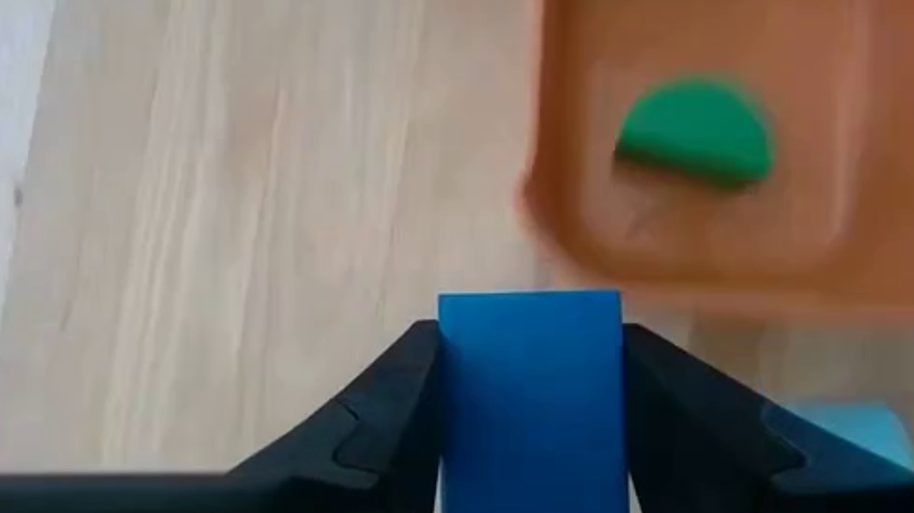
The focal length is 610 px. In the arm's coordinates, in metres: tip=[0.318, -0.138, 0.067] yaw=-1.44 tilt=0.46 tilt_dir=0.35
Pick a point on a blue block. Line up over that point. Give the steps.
Blue block: pixel (533, 342)
Where the gripper would land: (525, 360)
Error right in the image ≈ 0.002 m
Error up in the image ≈ 0.004 m
Image right, in the arm's axes = (cos(yaw), sin(yaw)) = (cos(-1.44), sin(-1.44)) = (0.130, -0.991)
Image up, in the arm's axes = (-sin(yaw), cos(yaw)) = (0.991, 0.130)
Move = error right × image right + error up × image up = 0.002 × (0.130, -0.991) + 0.004 × (0.991, 0.130) = (0.004, -0.001) m
Target = tip + move = (0.318, -0.138) + (0.004, -0.001) = (0.322, -0.139) m
Length of the move = √(0.004² + (-0.001)²) = 0.004 m
Lined up before moving (within 0.02 m)? 0.004 < 0.02, so yes
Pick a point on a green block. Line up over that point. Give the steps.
Green block: pixel (696, 132)
Where the gripper would land: (525, 360)
Error right in the image ≈ 0.045 m
Error up in the image ≈ 0.056 m
Image right, in the arm's axes = (cos(yaw), sin(yaw)) = (cos(-1.44), sin(-1.44)) = (0.130, -0.991)
Image up, in the arm's axes = (-sin(yaw), cos(yaw)) = (0.991, 0.130)
Move = error right × image right + error up × image up = 0.045 × (0.130, -0.991) + 0.056 × (0.991, 0.130) = (0.061, -0.037) m
Target = tip + move = (0.318, -0.138) + (0.061, -0.037) = (0.379, -0.175) m
Length of the move = √(0.061² + (-0.037)²) = 0.071 m
Lined up before moving (within 0.02 m)? 0.071 ≥ 0.02, so no
